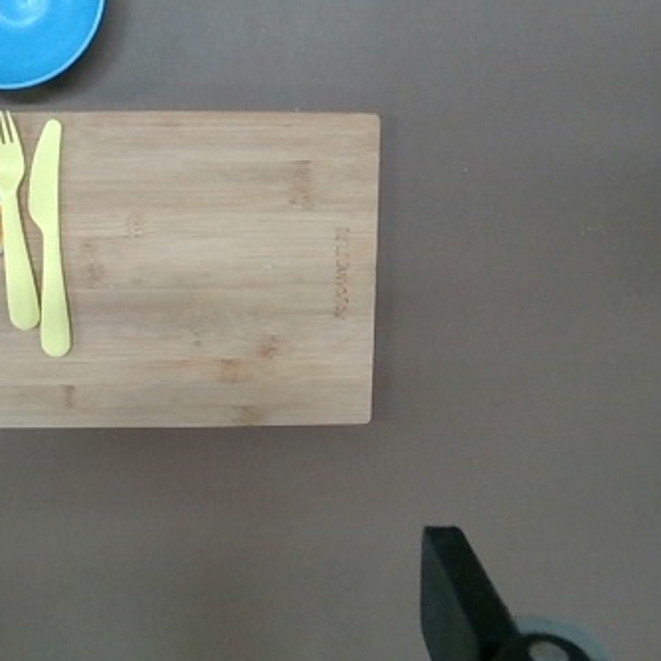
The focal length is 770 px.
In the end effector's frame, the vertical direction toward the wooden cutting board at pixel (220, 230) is up.
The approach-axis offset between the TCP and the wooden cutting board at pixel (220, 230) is 403mm.
